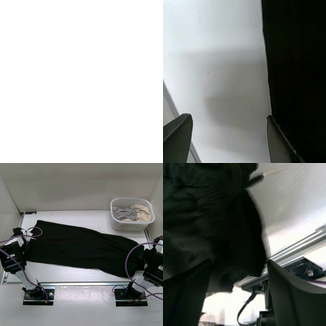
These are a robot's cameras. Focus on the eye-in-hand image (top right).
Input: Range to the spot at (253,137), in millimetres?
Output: Roughly 173 mm.
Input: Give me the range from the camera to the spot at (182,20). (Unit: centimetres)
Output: Roughly 14.2 cm.
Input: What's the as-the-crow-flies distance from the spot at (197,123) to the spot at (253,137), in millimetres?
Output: Roughly 51 mm.
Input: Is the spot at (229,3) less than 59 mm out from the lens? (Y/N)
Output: N.
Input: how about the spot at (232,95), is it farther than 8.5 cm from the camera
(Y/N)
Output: Y.
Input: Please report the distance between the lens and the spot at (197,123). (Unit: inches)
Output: Roughly 7.5 in.
